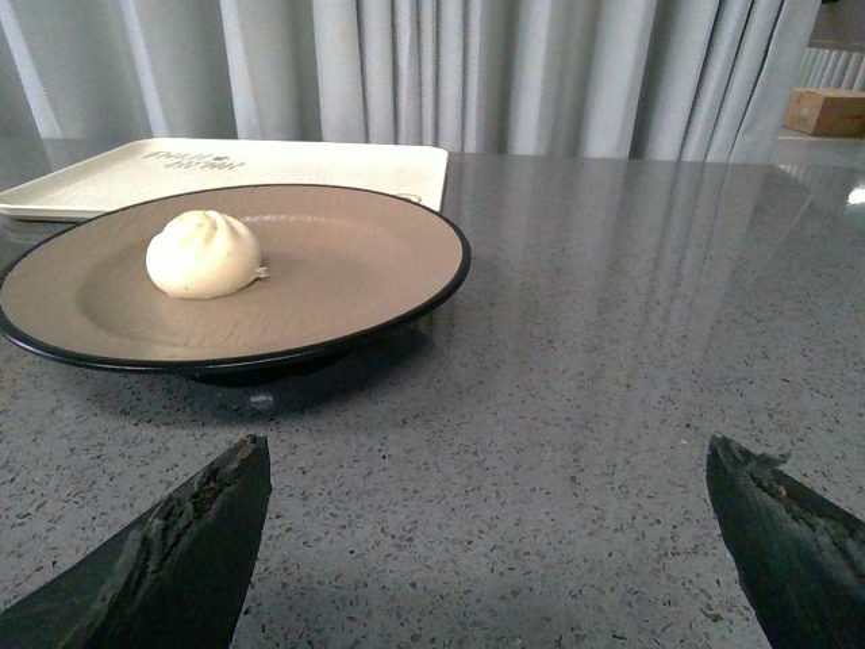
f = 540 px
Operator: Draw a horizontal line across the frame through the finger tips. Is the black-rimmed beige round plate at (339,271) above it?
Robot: Yes.
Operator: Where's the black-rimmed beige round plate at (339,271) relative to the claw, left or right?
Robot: Left.
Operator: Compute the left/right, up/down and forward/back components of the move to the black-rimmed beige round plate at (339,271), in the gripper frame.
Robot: 6.3 centimeters left, 5.8 centimeters down and 21.5 centimeters forward.
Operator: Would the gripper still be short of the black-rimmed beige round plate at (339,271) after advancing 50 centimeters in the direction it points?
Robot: No.
